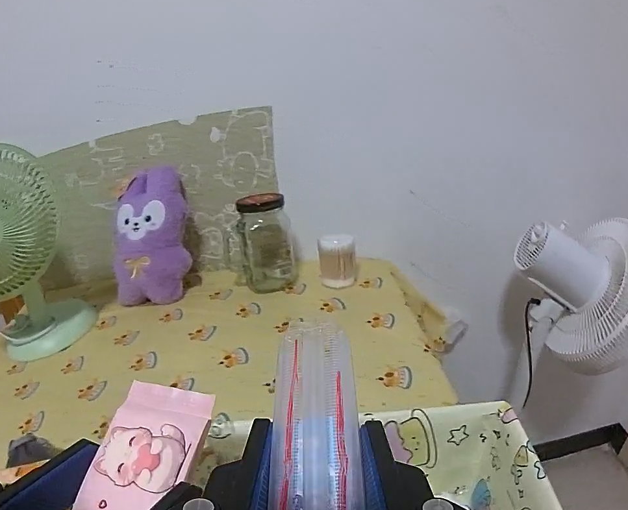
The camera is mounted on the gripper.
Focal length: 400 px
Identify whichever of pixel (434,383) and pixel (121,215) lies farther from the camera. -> pixel (121,215)
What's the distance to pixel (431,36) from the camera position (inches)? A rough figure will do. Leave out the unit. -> 23
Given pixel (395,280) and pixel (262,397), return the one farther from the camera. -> pixel (395,280)
